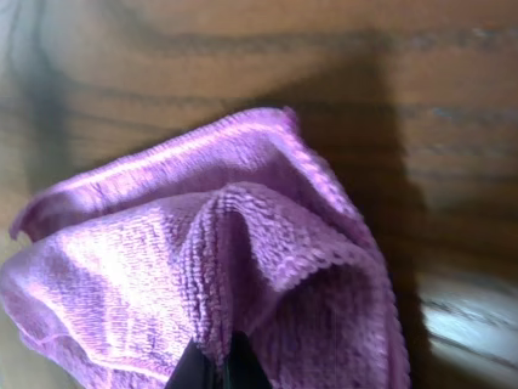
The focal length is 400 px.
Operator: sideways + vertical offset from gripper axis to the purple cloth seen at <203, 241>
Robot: 0.3 centimetres to the left, 2.8 centimetres up.
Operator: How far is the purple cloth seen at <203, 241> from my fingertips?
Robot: 3.0 centimetres.
